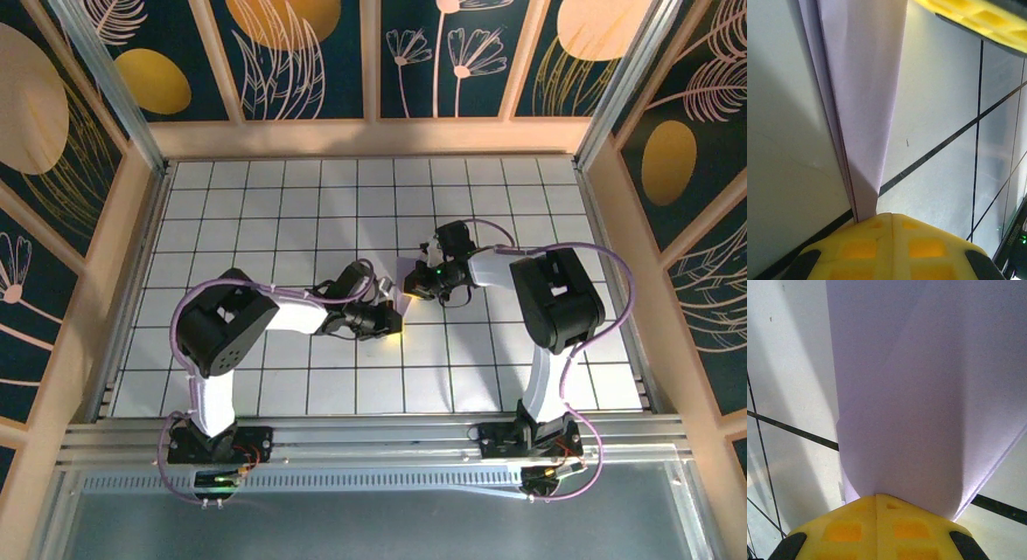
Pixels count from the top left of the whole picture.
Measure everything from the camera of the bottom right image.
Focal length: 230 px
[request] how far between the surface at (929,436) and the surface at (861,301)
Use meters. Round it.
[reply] I'd say 0.05 meters.
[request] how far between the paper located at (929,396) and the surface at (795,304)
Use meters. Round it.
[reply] I'd say 0.07 meters.
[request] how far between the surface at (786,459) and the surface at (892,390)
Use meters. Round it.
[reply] I'd say 0.10 meters.
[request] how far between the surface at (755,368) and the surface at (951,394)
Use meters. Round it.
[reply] I'd say 0.12 meters.
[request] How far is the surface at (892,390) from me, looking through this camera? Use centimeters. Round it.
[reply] Its depth is about 7 centimeters.
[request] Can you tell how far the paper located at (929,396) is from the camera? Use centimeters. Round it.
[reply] 7 centimeters from the camera.
